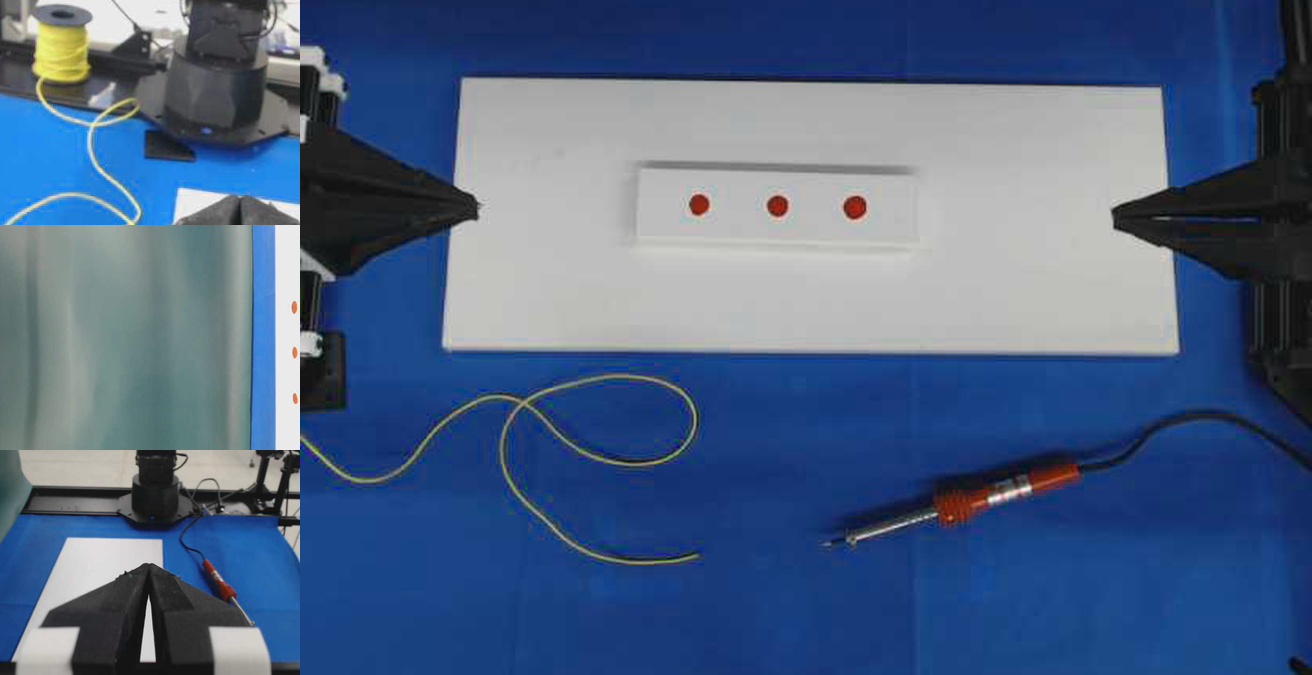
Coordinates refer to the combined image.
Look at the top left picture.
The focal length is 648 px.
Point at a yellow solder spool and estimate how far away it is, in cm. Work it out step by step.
Position in the image: (62, 41)
Edges: (62, 4), (62, 85)
Apparent size = 85 - 4 = 81 px
Physical size ~ 11.2 cm
Depth = focal length * physical size / apparent size = 648 * 11.2 / 81 = 89.6 cm
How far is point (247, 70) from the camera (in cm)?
74.4
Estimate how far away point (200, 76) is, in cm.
73.9
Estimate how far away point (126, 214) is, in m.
0.637
